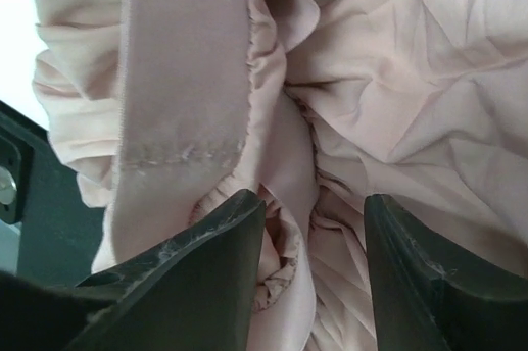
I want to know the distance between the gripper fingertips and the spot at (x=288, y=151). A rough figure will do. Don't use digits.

One inch

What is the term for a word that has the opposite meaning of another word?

An antonym

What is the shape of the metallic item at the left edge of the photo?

Rounded

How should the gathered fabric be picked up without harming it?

Pinch a thick fold gently and lift slowly so that the seams are not strained.

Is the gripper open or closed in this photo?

Open

